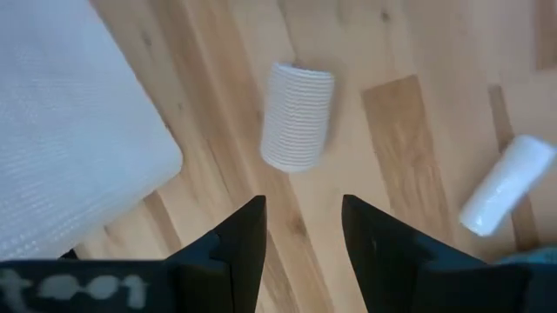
**Would the beige ribbed roll make it through a 10cm-wide passage? Return a boolean.**
True

**The length of the beige ribbed roll is what?**
8.2cm.

**Checking: how far is the beige ribbed roll from my camera right now?**
21.4cm.

